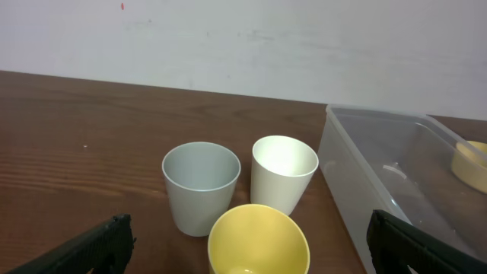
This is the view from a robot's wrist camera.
Which vertical edge of the picture, left or right, is nearest to the container near (388, 151)?
Right

Seen from the camera, would moving rightward make the gripper's sideways miss of the white cup near (284, 160) worse?
No

